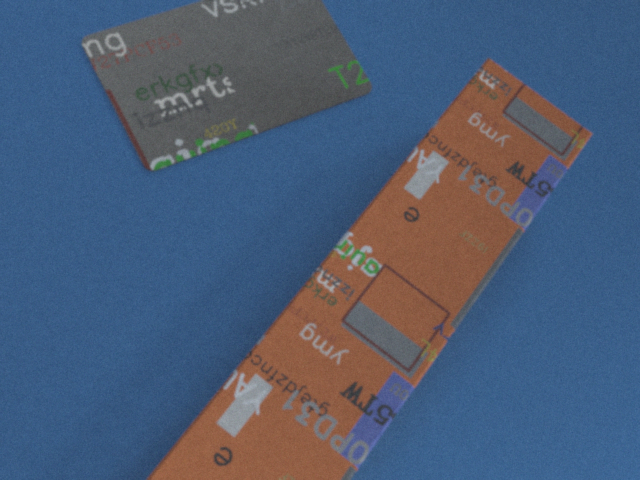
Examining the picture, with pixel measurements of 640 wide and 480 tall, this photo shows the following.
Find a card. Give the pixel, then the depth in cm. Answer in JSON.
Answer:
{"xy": [222, 73], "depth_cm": 35.3}

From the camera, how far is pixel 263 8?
367 millimetres

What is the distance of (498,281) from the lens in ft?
1.130

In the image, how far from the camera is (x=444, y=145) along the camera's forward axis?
1.013ft

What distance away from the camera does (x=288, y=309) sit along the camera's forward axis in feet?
0.908

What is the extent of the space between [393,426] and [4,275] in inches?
4.89

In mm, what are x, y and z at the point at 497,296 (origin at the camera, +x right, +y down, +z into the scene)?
(58, 18, 342)

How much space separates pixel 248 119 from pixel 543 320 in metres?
0.117

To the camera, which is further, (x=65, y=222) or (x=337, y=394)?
(x=65, y=222)

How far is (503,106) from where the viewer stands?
319 mm

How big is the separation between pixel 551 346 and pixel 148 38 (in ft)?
0.550

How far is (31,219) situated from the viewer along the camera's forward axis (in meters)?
0.318

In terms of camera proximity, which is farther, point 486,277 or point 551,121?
point 551,121

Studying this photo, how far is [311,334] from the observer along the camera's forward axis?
0.904 ft

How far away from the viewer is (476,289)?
292 mm

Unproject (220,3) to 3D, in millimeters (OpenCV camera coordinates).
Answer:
(-35, -82, 364)

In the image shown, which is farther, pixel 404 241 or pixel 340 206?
pixel 340 206

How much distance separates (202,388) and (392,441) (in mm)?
59
